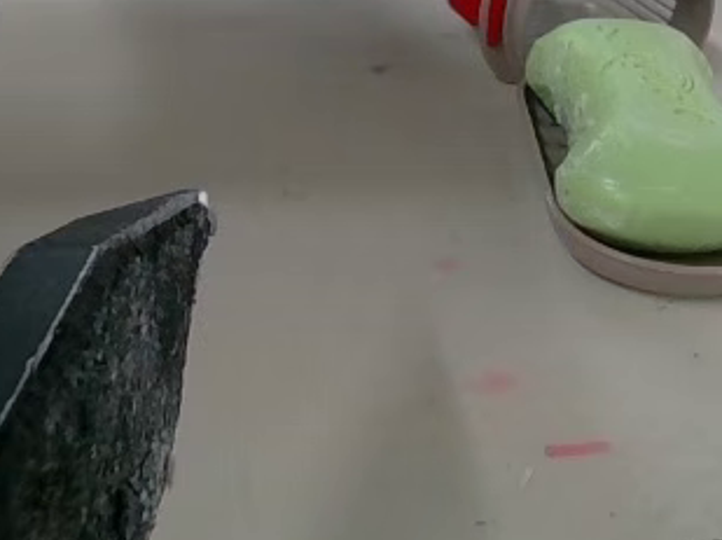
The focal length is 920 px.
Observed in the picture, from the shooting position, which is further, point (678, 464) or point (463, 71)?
point (463, 71)

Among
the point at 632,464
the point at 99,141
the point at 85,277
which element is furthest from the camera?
the point at 99,141

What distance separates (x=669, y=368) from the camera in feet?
0.557

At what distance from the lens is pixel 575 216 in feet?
0.656

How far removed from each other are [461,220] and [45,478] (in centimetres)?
14.9

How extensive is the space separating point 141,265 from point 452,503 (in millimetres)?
75

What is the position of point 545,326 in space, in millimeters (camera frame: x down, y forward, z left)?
(11, 178, -36)

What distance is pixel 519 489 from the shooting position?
5.69 inches

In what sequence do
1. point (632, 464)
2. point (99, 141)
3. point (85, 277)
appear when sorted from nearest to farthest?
point (85, 277) < point (632, 464) < point (99, 141)

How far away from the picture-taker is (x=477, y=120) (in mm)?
251

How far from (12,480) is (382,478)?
88 millimetres

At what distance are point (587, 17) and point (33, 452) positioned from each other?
0.211 m

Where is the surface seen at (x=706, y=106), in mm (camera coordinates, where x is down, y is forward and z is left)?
(-38, 206, -81)

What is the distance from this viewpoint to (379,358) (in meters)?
0.168

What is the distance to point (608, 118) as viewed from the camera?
0.203 metres

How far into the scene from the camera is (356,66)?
0.903ft

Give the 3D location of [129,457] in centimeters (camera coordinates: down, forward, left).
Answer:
(1.6, 8.1, 1.9)

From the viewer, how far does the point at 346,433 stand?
153mm

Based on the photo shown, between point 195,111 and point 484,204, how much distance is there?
0.083m

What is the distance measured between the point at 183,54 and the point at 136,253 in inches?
8.00

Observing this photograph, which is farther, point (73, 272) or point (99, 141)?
point (99, 141)

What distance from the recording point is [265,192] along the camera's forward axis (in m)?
0.211

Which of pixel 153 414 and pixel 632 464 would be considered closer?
pixel 153 414
